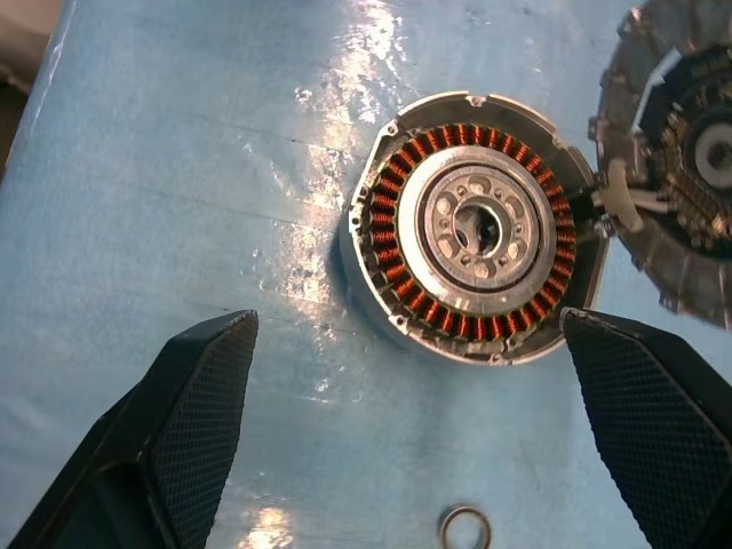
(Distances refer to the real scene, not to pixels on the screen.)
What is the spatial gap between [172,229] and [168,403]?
0.391 ft

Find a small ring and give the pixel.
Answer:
(464, 526)

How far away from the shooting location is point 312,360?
6.91 inches

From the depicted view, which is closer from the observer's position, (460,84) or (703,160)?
(703,160)

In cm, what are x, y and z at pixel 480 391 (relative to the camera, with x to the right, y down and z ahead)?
(4.9, 4.8, 18.6)

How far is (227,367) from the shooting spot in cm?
8.6

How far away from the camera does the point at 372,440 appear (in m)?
0.176

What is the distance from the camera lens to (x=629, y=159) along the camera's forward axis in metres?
0.148

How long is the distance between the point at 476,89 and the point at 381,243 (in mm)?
96

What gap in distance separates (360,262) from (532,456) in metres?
0.110

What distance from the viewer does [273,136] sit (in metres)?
0.183

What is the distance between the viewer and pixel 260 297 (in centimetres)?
17.4

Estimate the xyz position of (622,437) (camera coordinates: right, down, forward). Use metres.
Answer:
(0.047, 0.029, 0.081)

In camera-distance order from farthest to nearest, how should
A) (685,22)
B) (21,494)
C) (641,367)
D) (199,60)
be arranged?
(199,60), (21,494), (685,22), (641,367)

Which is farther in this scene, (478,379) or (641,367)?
(478,379)

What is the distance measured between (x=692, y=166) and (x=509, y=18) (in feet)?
0.411

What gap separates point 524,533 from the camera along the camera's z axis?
18.2 cm

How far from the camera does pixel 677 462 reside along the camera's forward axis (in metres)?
0.066
